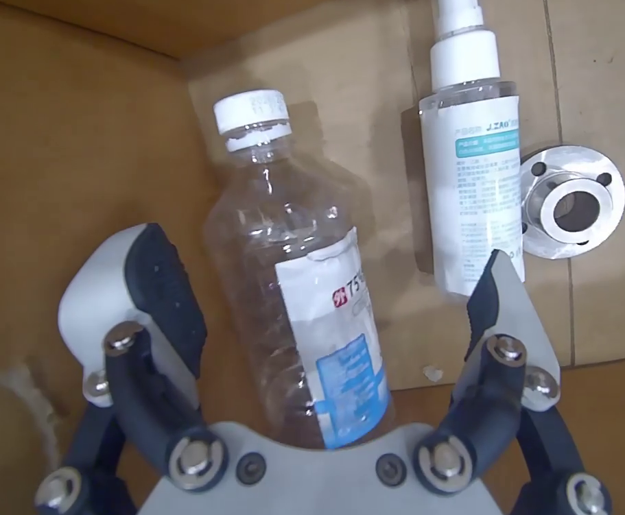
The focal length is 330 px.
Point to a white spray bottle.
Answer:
(470, 174)

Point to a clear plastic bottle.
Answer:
(293, 258)

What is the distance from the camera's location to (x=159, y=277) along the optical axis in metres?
0.102

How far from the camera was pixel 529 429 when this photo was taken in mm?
76

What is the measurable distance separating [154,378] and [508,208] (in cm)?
17.6

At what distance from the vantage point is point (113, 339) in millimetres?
78

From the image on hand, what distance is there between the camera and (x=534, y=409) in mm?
76

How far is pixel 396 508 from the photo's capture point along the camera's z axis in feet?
0.186

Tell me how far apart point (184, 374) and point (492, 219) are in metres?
0.160

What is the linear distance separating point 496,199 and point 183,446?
0.561 ft

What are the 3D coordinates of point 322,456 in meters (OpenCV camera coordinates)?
(0.002, 0.038, 0.063)

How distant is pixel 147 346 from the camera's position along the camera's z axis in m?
0.081

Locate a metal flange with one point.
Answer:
(572, 204)

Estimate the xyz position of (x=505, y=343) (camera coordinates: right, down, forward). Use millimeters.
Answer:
(48, 21, 81)

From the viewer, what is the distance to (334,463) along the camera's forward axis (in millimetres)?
62

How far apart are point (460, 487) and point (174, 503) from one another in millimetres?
50

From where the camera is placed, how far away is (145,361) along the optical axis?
0.080m
